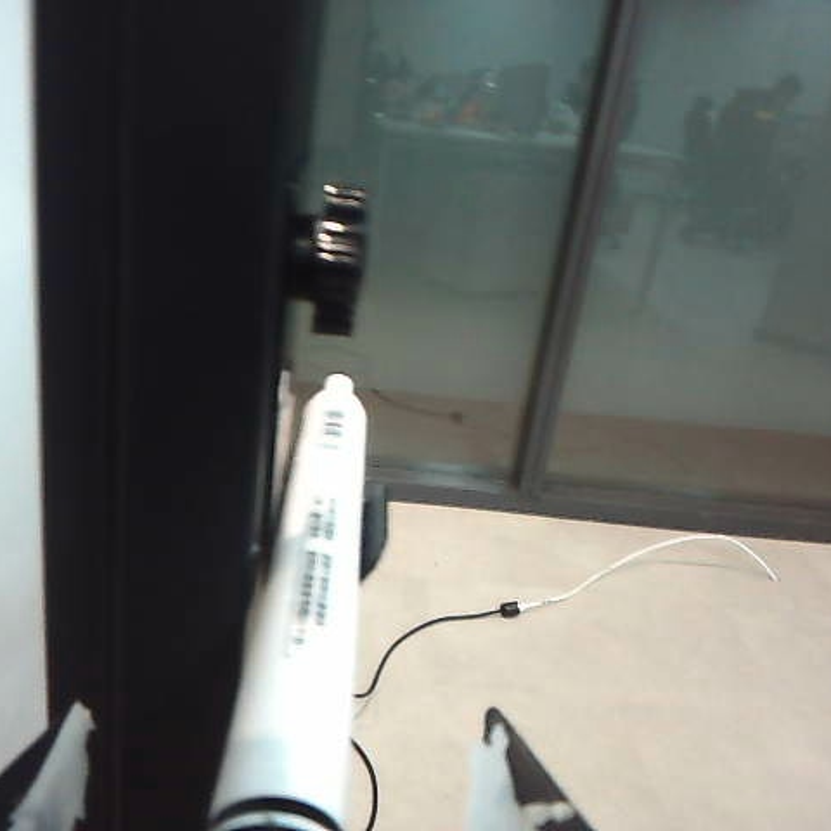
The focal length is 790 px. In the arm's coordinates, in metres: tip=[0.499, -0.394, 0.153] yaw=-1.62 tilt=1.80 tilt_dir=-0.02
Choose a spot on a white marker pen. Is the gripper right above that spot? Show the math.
White marker pen: at (302, 598)
Where the gripper would land: (287, 719)
Gap right in the image: about 0.000 m
Gap up in the image: about 0.018 m
Image right, in the arm's axes = (cos(yaw), sin(yaw)) = (cos(-1.62), sin(-1.62)) = (-0.049, -0.999)
Image up, in the arm's axes = (-sin(yaw), cos(yaw)) = (0.999, -0.049)
Move = gap right * image right + gap up * image up = 0.000 * (-0.049, -0.999) + 0.018 * (0.999, -0.049) = (0.018, -0.001) m
Target = tip + move = (0.499, -0.394) + (0.018, -0.001) = (0.517, -0.395) m
Length of the move = sqrt(0.018^2 + (-0.001)^2) = 0.018 m
Lined up (within 0.02 m)? 0.018 < 0.02, so yes
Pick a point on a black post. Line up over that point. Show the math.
Black post: at (163, 399)
Where the gripper would land: (287, 719)
Gap right in the image: about -0.023 m
Gap up in the image: about 0.025 m
Image right, in the arm's axes = (cos(yaw), sin(yaw)) = (cos(-1.62), sin(-1.62)) = (-0.049, -0.999)
Image up, in the arm's axes = (-sin(yaw), cos(yaw)) = (0.999, -0.049)
Move = gap right * image right + gap up * image up = -0.023 * (-0.049, -0.999) + 0.025 * (0.999, -0.049) = (0.026, 0.022) m
Target = tip + move = (0.499, -0.394) + (0.026, 0.022) = (0.525, -0.372) m
Length of the move = sqrt(0.026^2 + 0.022^2) = 0.034 m
Already lined up (within 0.02 m)? 0.034 >= 0.02, so no
